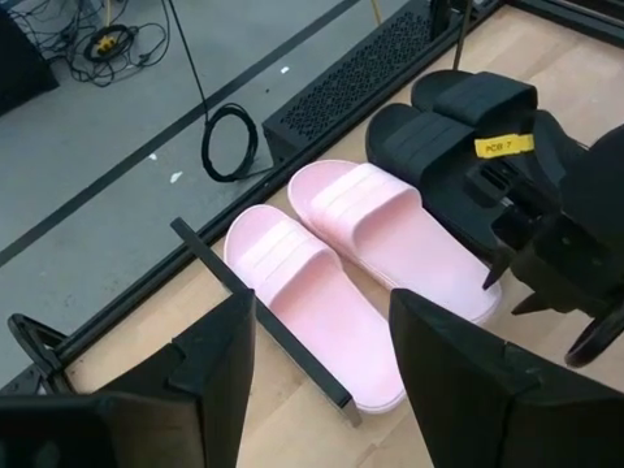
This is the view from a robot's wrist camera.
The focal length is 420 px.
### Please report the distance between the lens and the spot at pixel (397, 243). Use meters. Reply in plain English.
Relative to the camera, the spot at pixel (397, 243) sits at a depth of 0.441 meters.

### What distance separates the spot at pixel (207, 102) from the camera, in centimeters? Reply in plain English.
The camera is separated from the spot at pixel (207, 102) by 188.8 centimeters.

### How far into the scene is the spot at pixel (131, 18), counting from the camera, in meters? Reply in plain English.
Measured from the camera, the spot at pixel (131, 18) is 2.279 meters away.

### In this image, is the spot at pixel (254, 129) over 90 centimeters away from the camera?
yes

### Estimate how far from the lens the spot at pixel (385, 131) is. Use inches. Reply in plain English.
In camera coordinates, the spot at pixel (385, 131) has a depth of 20.1 inches.

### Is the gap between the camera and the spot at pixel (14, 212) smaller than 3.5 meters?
yes

